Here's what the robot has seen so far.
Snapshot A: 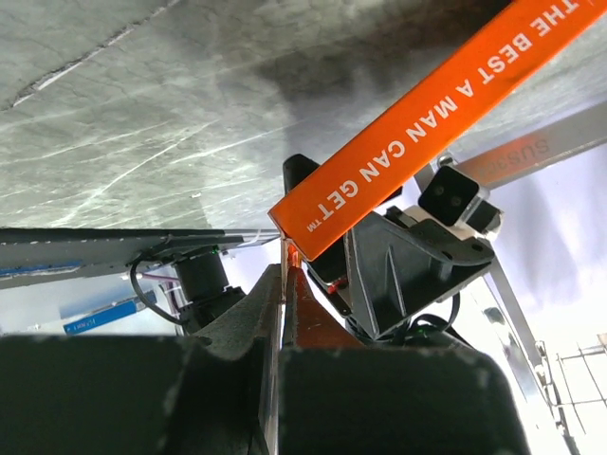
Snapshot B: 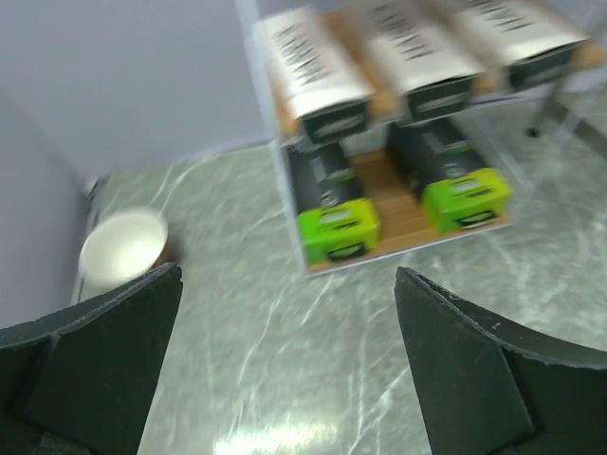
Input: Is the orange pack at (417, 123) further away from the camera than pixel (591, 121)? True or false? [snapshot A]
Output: False
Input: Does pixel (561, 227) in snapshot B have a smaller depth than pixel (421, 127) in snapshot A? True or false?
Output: False
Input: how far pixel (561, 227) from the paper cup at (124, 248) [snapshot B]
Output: About 24.5 inches
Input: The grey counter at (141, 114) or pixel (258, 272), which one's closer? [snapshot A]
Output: The grey counter at (141, 114)
